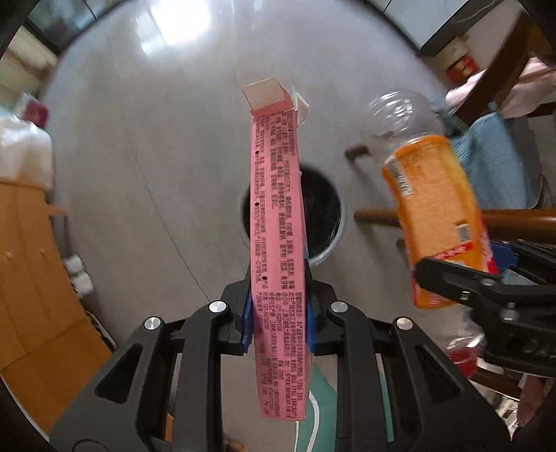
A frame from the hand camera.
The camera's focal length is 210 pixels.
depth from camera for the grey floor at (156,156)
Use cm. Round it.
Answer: Somewhere near 64 centimetres.
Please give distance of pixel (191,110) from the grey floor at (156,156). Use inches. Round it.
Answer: Close to 8 inches.
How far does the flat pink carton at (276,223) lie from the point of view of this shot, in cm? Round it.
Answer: About 10 centimetres.
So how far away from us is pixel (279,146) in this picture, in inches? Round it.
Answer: Maybe 4 inches.
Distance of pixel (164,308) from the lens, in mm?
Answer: Looks like 634 millimetres.
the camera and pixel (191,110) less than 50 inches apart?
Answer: yes
